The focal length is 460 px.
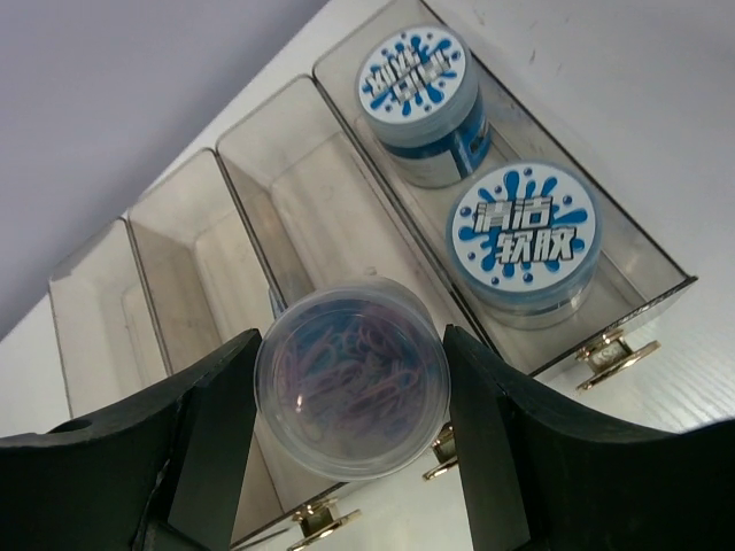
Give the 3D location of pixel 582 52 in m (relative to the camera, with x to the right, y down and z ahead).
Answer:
(0.132, -0.140, 0.277)

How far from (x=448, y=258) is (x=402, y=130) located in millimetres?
82

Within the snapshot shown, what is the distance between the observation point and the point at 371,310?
128 mm

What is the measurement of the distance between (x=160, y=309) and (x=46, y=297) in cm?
20.1

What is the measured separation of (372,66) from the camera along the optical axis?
245 millimetres

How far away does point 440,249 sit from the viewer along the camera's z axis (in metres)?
0.28

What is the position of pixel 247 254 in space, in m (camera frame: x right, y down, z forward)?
(-0.090, -0.018, 0.333)

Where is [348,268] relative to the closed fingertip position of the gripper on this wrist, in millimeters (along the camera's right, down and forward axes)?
(-9, -26, 149)

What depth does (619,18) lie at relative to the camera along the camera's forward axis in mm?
274

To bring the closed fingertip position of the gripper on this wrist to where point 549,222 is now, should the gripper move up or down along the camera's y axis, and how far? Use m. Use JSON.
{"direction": "up", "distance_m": 0.042}

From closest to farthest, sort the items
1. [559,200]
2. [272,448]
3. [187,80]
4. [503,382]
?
[503,382] < [559,200] < [272,448] < [187,80]

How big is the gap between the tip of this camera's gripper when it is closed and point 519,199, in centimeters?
9.7

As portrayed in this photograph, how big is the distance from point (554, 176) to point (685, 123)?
11.4cm

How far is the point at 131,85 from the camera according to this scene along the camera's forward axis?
0.35 m

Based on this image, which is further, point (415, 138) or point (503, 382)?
point (415, 138)

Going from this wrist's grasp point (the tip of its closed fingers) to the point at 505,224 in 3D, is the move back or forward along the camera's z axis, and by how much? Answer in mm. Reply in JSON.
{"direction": "forward", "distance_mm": 43}

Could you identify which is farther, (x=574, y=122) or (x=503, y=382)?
(x=574, y=122)

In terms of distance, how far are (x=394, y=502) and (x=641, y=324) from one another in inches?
6.15

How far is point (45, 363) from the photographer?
0.39m

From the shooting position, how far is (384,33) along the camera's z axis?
0.34 metres

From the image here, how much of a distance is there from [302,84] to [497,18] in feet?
0.49

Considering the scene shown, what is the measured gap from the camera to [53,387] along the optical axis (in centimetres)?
37.8

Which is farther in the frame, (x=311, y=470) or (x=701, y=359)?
(x=701, y=359)

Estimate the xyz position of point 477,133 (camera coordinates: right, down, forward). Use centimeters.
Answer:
(6.0, -8.1, 25.2)

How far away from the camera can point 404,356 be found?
128 mm

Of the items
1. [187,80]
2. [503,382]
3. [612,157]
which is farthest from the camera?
[187,80]

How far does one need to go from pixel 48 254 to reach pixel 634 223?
47.3 cm
